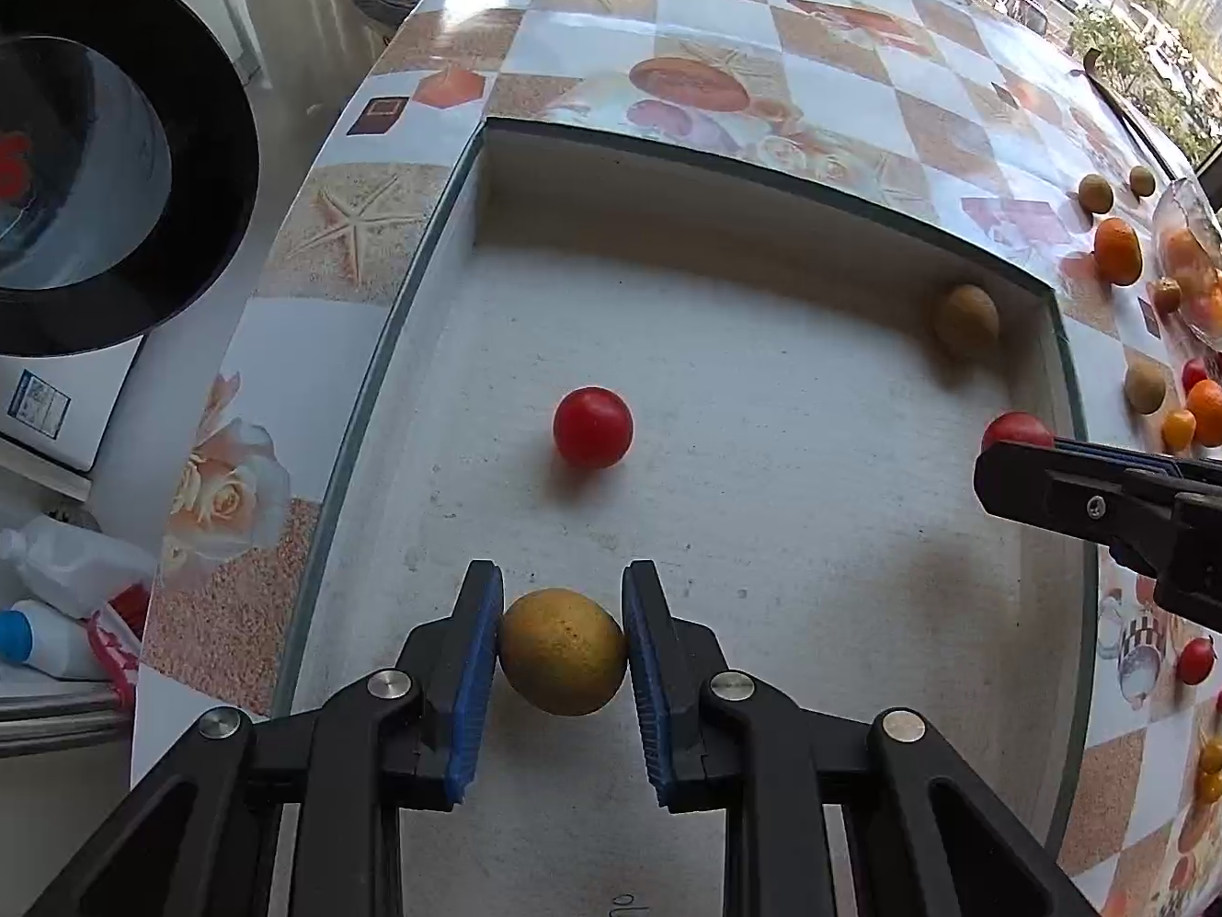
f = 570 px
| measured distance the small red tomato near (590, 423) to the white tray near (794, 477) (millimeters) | 62 |
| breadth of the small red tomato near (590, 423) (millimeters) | 20 |
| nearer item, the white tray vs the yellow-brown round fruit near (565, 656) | yellow-brown round fruit |
